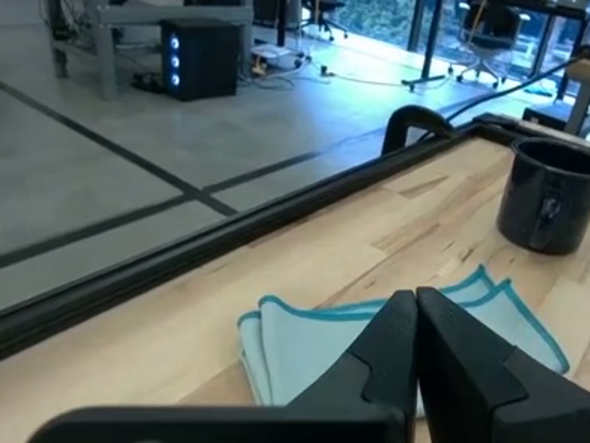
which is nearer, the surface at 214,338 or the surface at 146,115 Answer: The surface at 214,338
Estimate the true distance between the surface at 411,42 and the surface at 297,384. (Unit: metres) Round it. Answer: 4.8 m
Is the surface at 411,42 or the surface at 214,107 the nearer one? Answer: The surface at 214,107
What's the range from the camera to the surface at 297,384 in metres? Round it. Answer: 0.3 m
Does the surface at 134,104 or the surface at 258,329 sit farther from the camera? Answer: The surface at 134,104
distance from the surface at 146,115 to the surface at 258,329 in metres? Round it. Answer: 3.0 m
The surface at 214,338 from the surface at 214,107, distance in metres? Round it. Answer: 3.2 m
